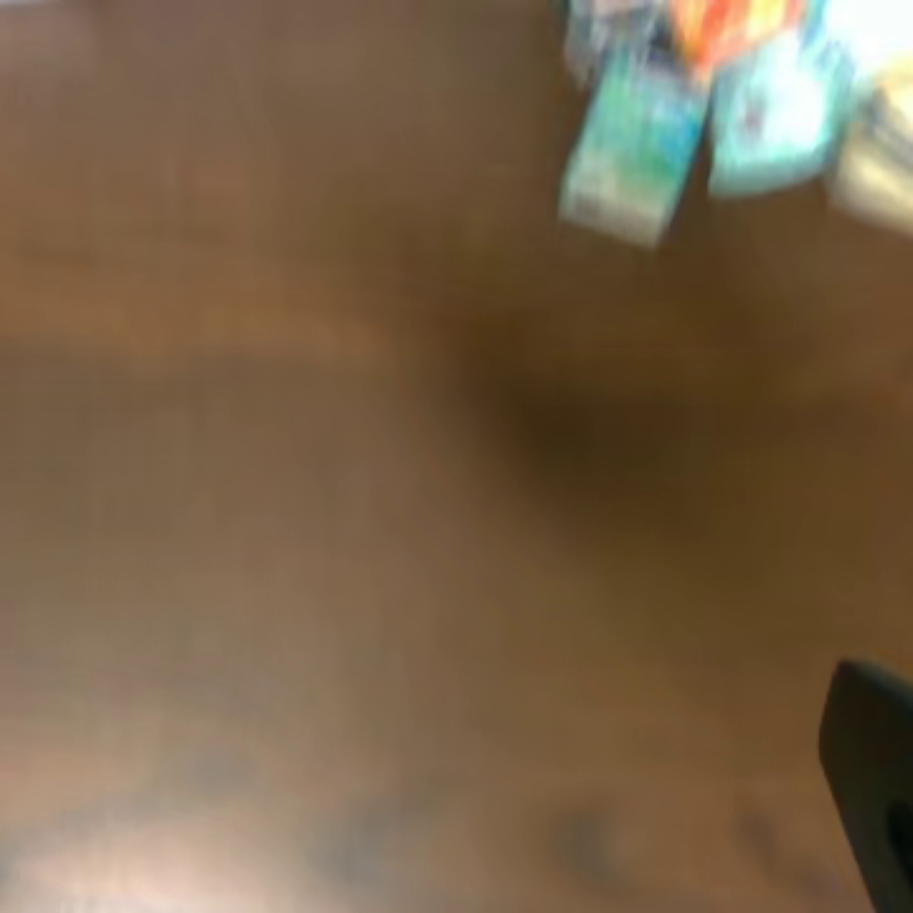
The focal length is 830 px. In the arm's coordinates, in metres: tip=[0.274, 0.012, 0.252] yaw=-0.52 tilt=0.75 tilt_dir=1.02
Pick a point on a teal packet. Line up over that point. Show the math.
Teal packet: at (647, 112)
Going straight down, the gripper lands at: (361, 733)
Gap right in the picture ~ 0.134 m
Gap up in the picture ~ 0.282 m
Picture right, in the arm's axes = (cos(yaw), sin(yaw)) = (cos(-0.52), sin(-0.52)) = (0.868, -0.497)
Picture up, in the arm's axes = (-sin(yaw), cos(yaw)) = (0.497, 0.868)
Move = gap right * picture right + gap up * picture up = 0.134 * (0.868, -0.497) + 0.282 * (0.497, 0.868) = (0.256, 0.178) m
Goal = tip + move = (0.274, 0.012) + (0.256, 0.178) = (0.530, 0.190) m
Length of the move = sqrt(0.256**2 + 0.178**2) = 0.312 m
Lined up already (within 0.02 m)? 0.312 >= 0.02, so no
